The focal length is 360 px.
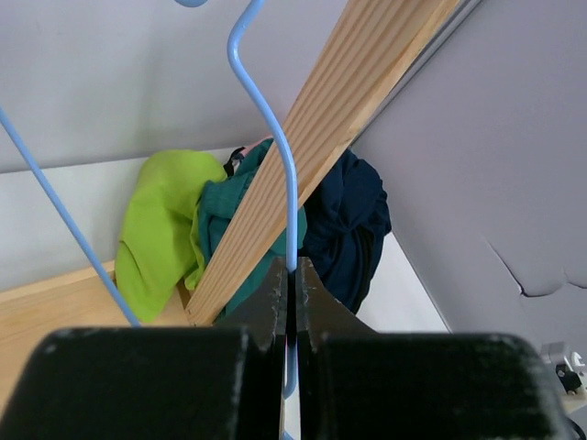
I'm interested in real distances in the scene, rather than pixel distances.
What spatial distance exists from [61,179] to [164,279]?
261mm

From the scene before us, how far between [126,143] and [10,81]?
20.3 cm

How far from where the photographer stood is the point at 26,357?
453 millimetres

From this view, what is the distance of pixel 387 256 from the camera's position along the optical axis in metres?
0.832

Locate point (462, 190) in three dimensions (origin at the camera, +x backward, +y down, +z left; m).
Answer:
(-0.780, -0.071, -0.372)

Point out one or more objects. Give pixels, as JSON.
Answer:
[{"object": "blue hanger", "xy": [267, 115]}]

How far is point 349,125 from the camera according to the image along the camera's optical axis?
0.205 m

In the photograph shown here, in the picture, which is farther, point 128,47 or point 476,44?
point 476,44

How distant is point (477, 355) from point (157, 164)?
587 mm

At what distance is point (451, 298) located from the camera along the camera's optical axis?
0.856 meters

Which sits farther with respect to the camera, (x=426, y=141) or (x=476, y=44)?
(x=426, y=141)

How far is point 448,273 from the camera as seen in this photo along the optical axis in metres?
0.851

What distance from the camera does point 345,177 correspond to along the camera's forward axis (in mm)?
580

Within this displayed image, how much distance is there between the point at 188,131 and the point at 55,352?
69.1 cm

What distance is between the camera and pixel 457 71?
0.732 meters

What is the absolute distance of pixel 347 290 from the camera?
22.97 inches

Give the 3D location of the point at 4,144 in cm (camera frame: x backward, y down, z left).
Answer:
(-51.0, -11.3, 42.1)

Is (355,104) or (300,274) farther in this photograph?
(355,104)
